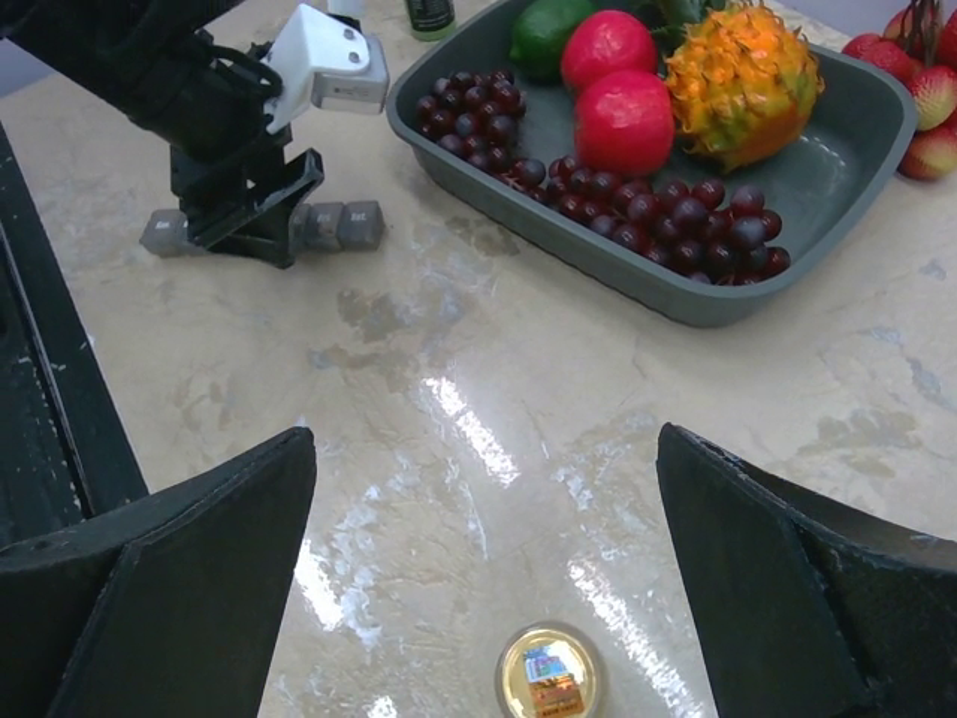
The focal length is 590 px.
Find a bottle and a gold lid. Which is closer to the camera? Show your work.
Bottle: pixel (429, 23), depth ≈ 59.2 cm
Gold lid: pixel (549, 669), depth ≈ 22.6 cm
Depths: 22.6 < 59.2
Answer: gold lid
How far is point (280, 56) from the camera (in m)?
0.337
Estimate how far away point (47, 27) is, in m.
0.267
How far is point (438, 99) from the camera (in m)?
0.484
